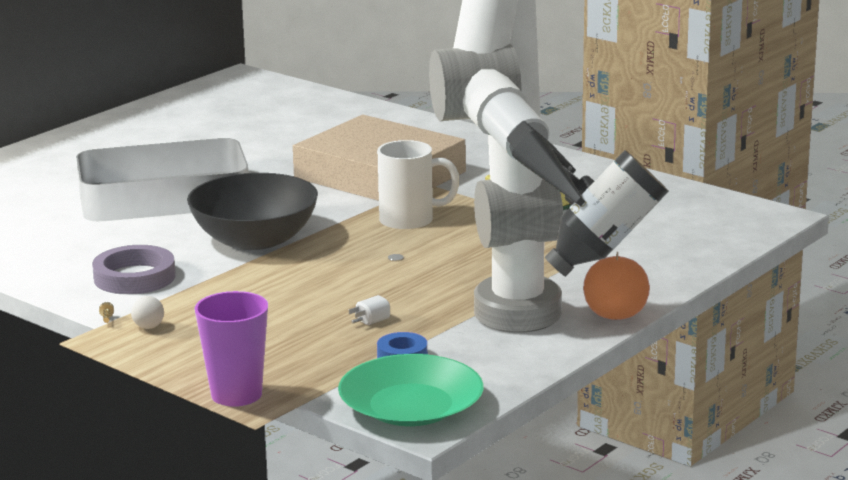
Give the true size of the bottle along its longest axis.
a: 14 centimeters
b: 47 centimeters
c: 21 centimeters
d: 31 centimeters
a
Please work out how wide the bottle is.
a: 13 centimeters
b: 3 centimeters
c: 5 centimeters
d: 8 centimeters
c
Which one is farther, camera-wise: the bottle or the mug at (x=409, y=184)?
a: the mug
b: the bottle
a
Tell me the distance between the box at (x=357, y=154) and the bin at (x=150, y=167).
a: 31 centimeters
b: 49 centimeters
a
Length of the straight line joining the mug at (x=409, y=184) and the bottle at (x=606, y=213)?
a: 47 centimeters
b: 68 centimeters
b
